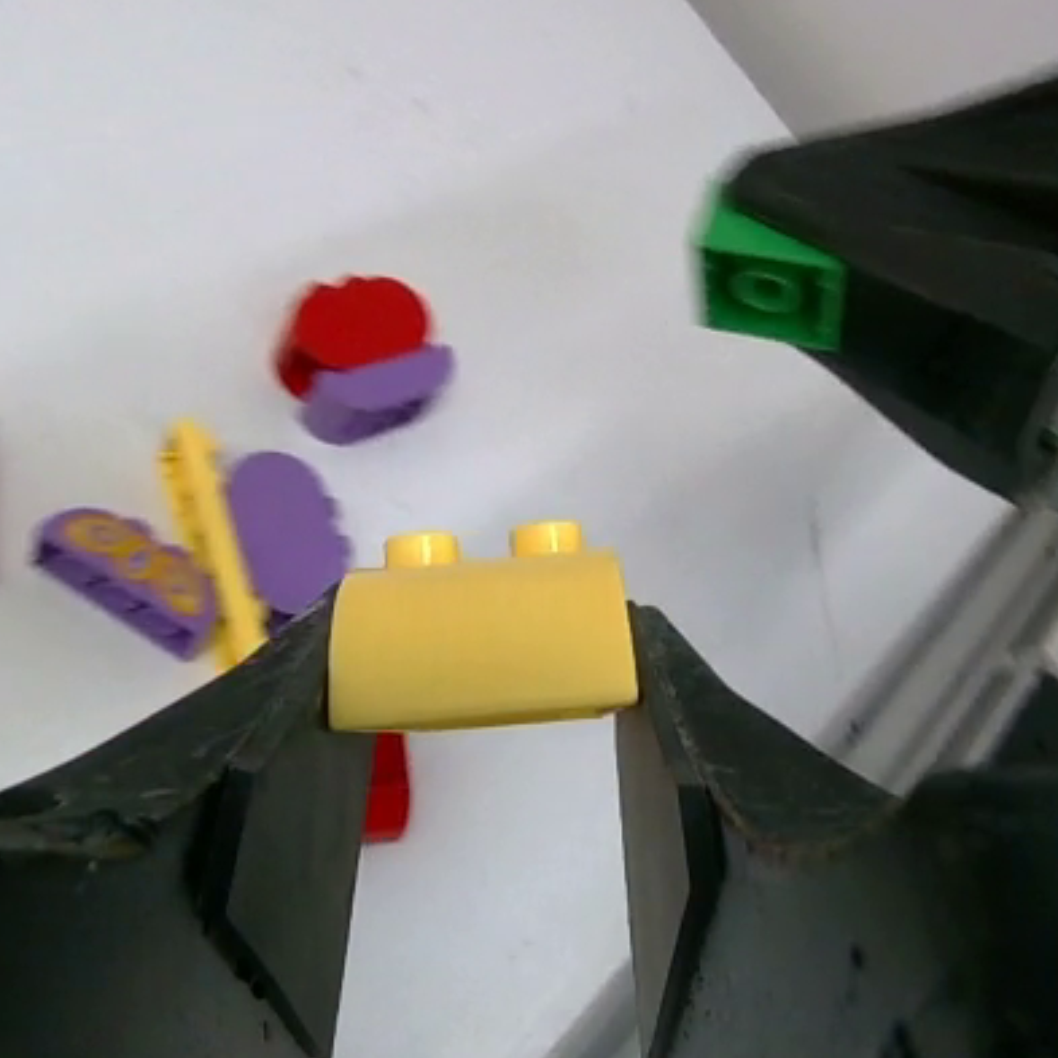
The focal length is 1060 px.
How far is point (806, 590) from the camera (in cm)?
53.3
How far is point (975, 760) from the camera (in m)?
0.528
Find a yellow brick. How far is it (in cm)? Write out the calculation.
Location: (480, 639)
Edges: (331, 638), (626, 616)
Size in the image = √((626 − 331)² + (638 − 616)²) = 296 px
Physical size ≈ 3.3 cm
Depth = focal length × physical size ÷ size in the image = 1060 × 3.3 ÷ 296 = 11.8 cm
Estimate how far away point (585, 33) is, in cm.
64.2
